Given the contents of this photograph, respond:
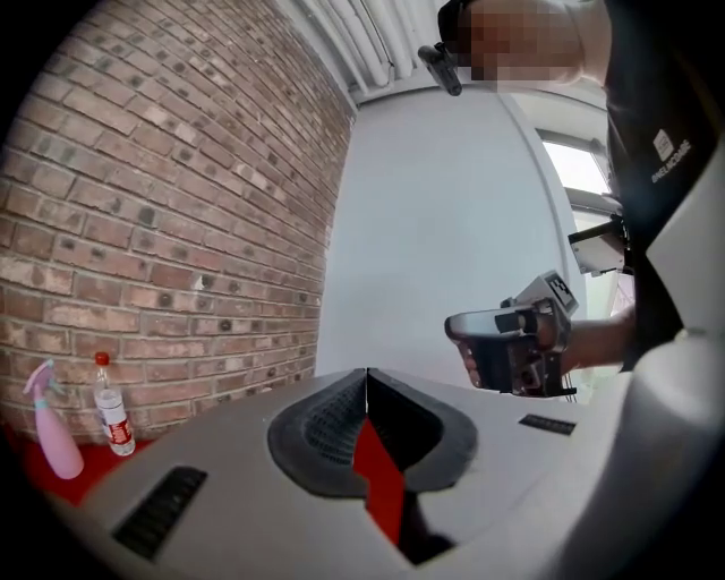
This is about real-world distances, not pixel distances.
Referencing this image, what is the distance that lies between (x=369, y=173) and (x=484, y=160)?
57.8 cm

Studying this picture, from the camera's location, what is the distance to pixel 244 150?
1.238ft

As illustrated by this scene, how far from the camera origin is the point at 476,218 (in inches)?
23.05

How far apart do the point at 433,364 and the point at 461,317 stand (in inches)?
19.72

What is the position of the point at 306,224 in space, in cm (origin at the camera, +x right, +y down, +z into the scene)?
(-25.0, -26.1, 68.1)

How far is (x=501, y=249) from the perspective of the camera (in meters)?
0.53

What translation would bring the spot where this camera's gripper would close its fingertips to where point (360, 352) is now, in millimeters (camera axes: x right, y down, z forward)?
(-27, 227, 578)

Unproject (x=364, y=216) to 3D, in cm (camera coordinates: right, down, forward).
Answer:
(-0.5, -33.3, 78.6)

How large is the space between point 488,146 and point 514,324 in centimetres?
97.0

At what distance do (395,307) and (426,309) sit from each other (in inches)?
4.66

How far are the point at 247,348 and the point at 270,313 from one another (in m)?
0.14

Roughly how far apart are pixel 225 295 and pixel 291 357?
1.194 feet

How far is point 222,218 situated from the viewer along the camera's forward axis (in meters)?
0.37

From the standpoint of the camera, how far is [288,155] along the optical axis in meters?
0.54

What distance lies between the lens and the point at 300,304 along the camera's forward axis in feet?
2.23

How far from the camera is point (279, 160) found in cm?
50.6

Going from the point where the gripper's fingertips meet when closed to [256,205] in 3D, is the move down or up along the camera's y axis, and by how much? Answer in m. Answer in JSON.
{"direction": "up", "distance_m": 0.311}

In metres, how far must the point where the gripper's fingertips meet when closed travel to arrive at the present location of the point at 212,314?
0.49

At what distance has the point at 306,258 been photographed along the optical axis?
697 millimetres

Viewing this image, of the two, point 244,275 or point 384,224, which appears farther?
point 384,224

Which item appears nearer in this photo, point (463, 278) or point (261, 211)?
point (261, 211)

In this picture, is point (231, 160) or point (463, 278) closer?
point (231, 160)

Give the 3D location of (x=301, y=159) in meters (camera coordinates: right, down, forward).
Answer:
(-0.271, -0.544, 0.606)

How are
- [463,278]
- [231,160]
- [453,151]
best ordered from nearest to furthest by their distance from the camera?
[231,160]
[463,278]
[453,151]

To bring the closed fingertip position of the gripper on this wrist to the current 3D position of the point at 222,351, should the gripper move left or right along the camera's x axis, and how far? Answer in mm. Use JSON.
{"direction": "left", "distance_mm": 413}

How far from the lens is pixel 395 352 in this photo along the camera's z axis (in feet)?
2.07

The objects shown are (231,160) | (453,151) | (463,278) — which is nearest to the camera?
(231,160)
